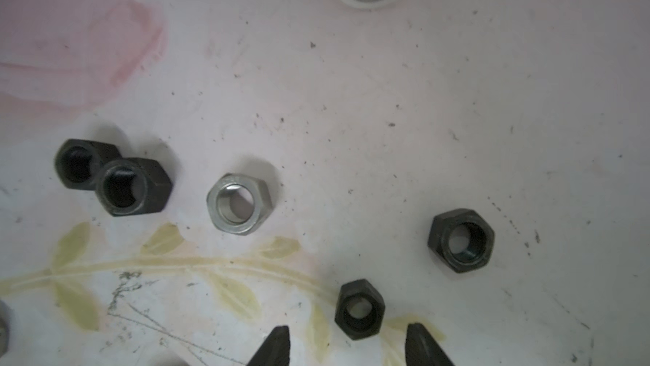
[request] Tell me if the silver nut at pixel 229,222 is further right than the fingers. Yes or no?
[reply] no
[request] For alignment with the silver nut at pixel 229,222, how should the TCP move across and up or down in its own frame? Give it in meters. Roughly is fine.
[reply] 0.05 to the left / 0.03 up
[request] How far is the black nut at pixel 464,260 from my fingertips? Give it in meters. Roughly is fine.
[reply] 0.06
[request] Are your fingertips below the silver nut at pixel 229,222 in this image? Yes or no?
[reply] yes
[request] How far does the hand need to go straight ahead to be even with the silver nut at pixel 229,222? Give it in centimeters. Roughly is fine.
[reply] 3
